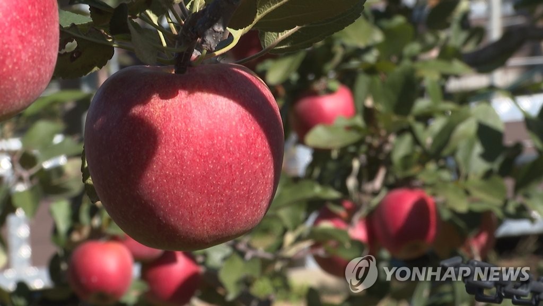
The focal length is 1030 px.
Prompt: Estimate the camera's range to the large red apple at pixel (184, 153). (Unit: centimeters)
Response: roughly 45.3 centimeters

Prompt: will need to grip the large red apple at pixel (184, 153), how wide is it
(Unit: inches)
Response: roughly 3.5 inches

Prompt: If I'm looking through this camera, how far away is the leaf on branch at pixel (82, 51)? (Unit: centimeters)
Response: roughly 47.0 centimeters

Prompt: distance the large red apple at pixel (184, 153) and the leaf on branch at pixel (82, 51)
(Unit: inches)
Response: roughly 2.7 inches

